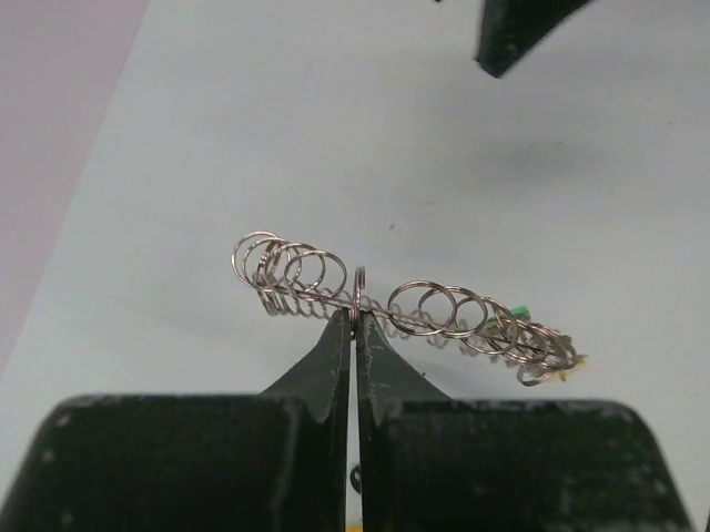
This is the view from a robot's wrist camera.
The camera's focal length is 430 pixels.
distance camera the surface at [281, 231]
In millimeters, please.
It's about 416 millimeters away.
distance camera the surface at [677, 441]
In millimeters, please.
It's about 263 millimeters away.
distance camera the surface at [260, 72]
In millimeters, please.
It's about 477 millimeters away.
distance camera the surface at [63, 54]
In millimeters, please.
It's about 505 millimeters away.
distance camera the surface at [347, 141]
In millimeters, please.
It's about 410 millimeters away.
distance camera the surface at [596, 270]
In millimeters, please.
It's about 302 millimeters away.
